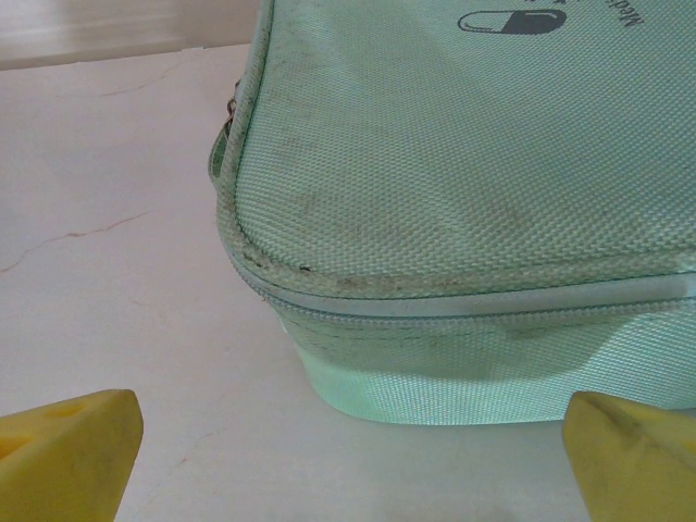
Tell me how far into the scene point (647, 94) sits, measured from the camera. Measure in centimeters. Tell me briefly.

Judging by eye, point (647, 94) is 12.8 cm from the camera.

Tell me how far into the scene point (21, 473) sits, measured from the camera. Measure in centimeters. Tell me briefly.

Judging by eye, point (21, 473) is 6.3 cm from the camera.

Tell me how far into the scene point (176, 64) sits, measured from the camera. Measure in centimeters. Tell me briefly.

Judging by eye, point (176, 64) is 38.0 cm from the camera.

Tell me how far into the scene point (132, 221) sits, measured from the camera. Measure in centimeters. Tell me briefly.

Judging by eye, point (132, 221) is 25.5 cm from the camera.

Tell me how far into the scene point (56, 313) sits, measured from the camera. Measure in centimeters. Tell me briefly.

Judging by eye, point (56, 313) is 21.8 cm from the camera.

